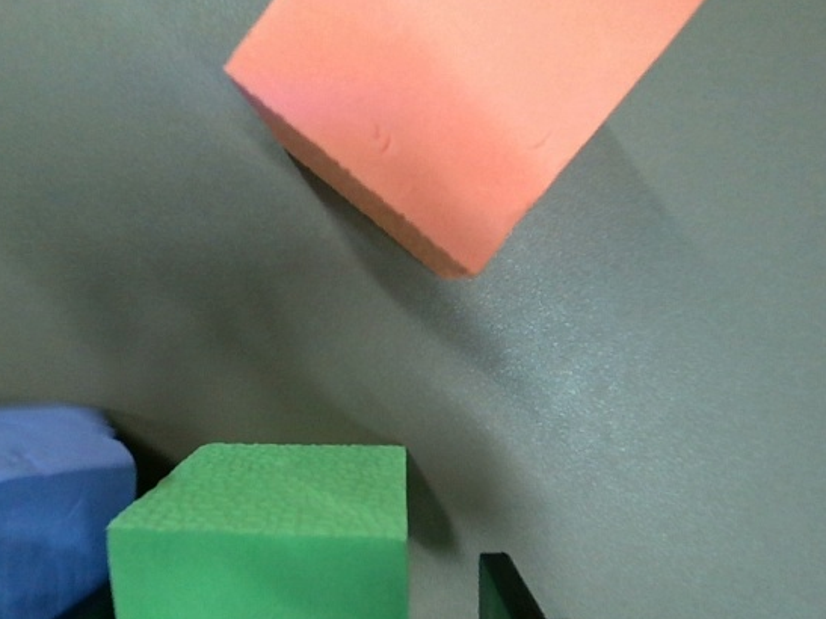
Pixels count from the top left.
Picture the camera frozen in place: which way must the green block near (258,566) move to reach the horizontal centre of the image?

right

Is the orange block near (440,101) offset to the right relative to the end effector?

yes

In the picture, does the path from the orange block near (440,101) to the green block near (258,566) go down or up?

down

